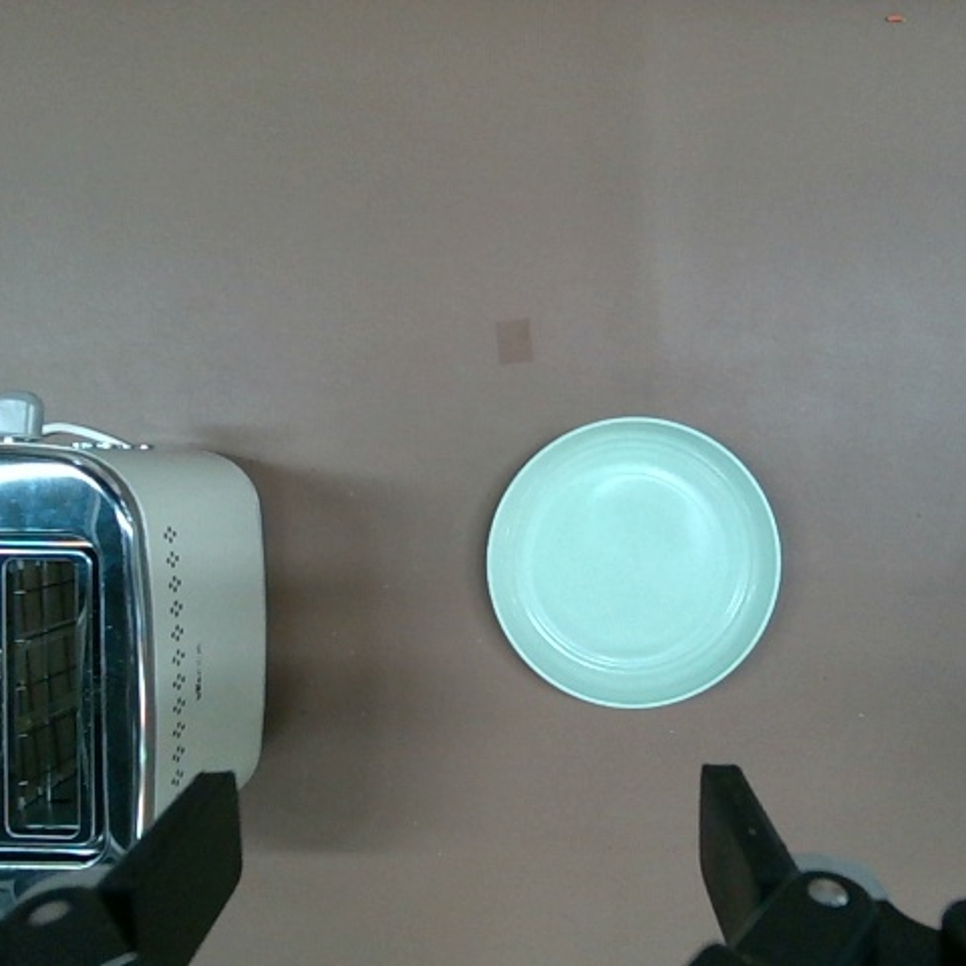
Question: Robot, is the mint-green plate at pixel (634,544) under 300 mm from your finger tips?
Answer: no

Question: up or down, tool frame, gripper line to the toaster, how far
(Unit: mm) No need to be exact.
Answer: up 13

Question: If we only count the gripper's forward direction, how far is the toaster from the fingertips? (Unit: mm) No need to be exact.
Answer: 215

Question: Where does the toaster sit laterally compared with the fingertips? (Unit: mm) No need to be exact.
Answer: left 193

